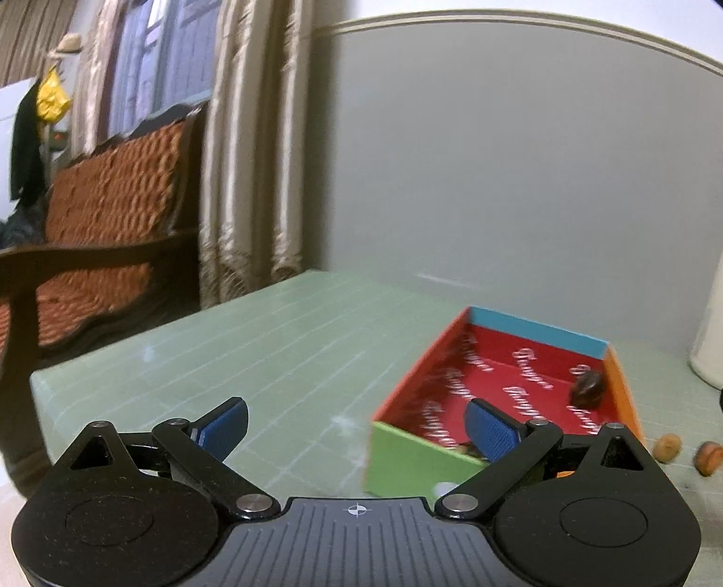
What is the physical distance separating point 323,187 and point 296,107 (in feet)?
0.585

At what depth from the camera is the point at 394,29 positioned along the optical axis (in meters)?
0.550

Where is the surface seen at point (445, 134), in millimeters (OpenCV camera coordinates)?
(147, -281, 563)

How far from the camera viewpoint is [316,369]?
32.9 cm

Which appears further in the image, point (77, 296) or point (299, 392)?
point (77, 296)

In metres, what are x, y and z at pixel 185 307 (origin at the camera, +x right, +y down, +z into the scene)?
(-0.397, 0.027, 0.720)

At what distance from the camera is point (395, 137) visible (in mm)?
606

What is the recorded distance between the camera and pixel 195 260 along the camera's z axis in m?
0.703

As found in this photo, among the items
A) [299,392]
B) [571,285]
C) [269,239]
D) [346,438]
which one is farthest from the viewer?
[269,239]

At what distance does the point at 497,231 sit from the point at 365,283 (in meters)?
0.247

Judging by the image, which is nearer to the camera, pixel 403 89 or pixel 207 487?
pixel 207 487

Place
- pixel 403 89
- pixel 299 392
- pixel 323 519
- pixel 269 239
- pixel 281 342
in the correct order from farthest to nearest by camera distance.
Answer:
pixel 269 239
pixel 403 89
pixel 281 342
pixel 299 392
pixel 323 519

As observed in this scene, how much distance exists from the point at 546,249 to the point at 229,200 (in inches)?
22.53

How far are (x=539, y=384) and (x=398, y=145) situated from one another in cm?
48.1

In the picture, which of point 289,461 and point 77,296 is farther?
point 77,296

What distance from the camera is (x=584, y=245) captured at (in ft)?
1.601

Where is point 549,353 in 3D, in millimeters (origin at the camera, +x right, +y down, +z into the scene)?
(202, 61, 333)

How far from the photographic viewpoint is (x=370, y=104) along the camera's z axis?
612 millimetres

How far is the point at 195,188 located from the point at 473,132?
59.2cm

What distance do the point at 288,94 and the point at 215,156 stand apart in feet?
0.612

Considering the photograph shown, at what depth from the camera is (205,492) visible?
2.40 inches

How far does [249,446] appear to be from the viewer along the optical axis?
0.714 ft

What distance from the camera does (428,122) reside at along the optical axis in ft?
1.873
